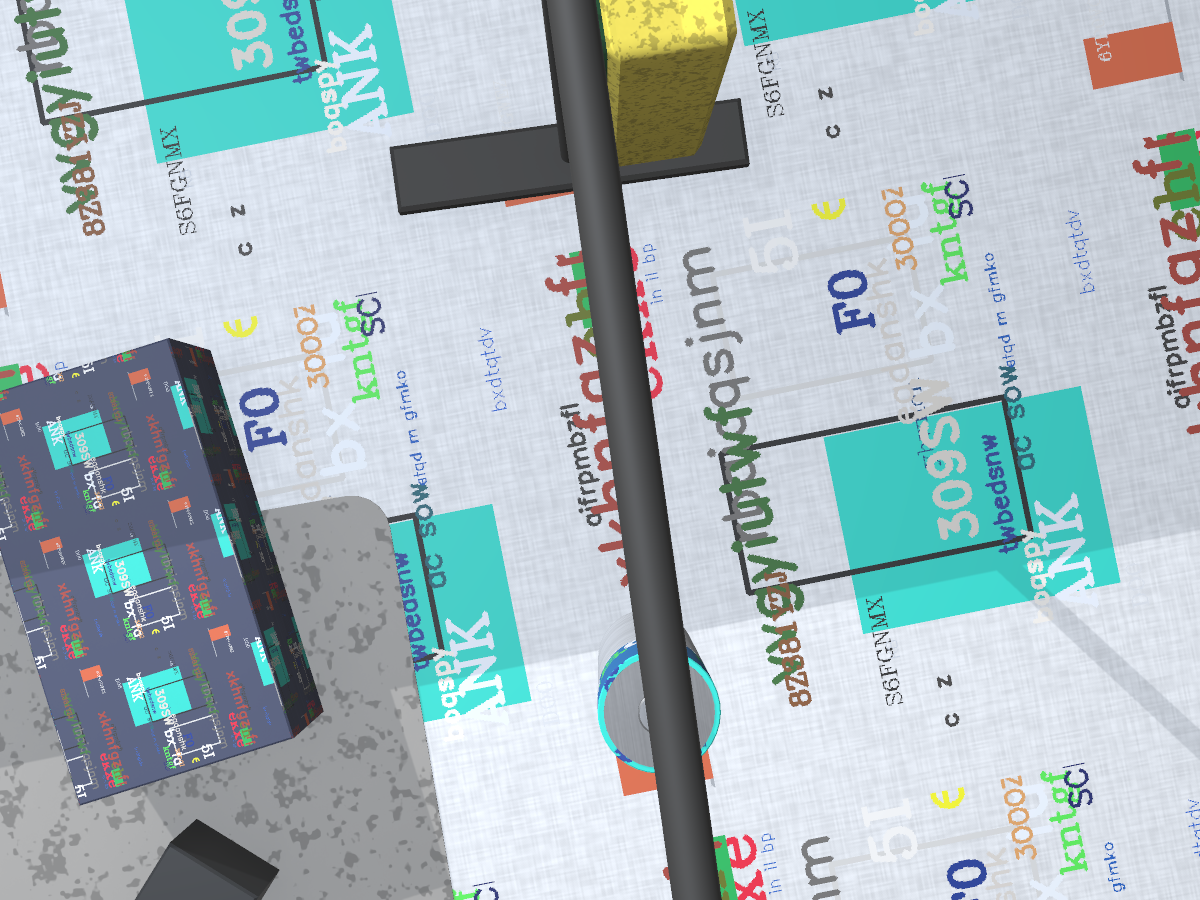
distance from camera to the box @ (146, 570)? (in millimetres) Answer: 608 mm
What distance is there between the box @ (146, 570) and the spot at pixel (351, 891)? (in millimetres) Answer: 181 mm
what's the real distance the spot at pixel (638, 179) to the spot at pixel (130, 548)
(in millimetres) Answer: 273 mm
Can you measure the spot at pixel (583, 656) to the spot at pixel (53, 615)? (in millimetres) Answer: 229 mm
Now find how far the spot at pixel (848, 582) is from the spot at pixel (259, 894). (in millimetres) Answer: 293 mm
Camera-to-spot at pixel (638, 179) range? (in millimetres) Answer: 669 mm
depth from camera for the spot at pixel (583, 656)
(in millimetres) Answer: 676 mm
